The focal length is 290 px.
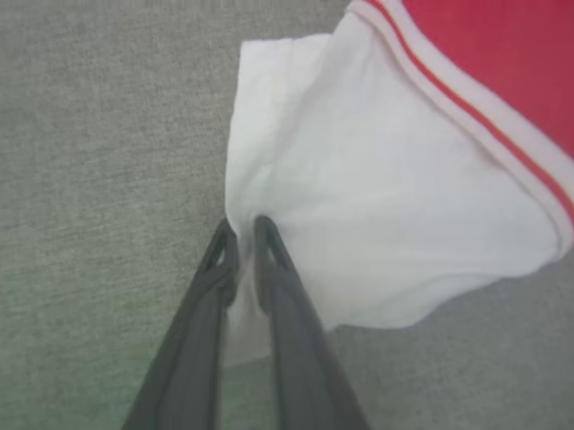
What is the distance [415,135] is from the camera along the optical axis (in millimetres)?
106

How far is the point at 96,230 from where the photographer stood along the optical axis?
9.5cm

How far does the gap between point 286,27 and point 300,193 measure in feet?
0.24

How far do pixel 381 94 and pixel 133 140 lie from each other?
0.302 ft

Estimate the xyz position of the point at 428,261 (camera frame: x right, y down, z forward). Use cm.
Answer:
(4.6, 1.5, 10.0)

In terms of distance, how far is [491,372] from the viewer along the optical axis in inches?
4.31

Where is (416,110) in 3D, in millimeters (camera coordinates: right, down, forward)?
(46, -38, 107)

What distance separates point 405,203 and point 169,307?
87mm

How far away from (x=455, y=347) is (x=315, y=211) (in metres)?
0.07

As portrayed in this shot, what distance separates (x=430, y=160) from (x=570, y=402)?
0.11 metres

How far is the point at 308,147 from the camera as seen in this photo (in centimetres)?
10.1

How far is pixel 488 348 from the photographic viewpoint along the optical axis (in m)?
0.11

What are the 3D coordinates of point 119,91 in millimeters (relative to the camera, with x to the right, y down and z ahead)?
(-64, -48, 104)

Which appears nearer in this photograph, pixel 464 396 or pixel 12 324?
pixel 12 324

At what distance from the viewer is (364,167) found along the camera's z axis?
0.10 metres

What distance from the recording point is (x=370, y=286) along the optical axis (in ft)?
0.32

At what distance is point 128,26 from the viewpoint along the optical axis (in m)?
0.11

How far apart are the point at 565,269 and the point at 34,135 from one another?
0.686 feet

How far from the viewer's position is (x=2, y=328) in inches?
3.40

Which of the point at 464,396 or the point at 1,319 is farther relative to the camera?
the point at 464,396
